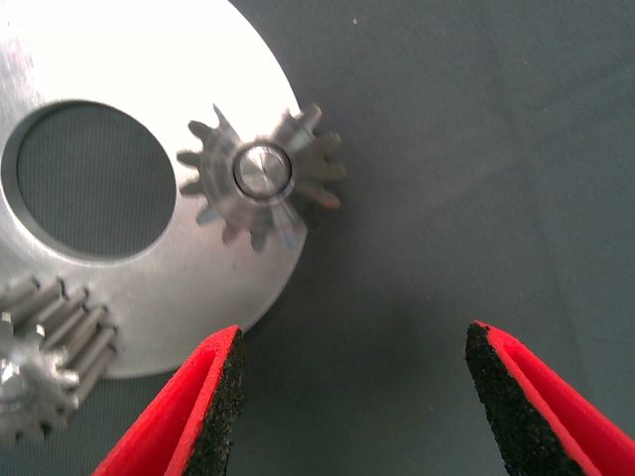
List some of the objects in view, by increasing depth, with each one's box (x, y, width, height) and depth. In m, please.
- metal gear: [0, 280, 115, 168]; 0.111 m
- round metal plate: [0, 0, 305, 377]; 0.115 m
- metal gear: [178, 105, 168, 147]; 0.119 m

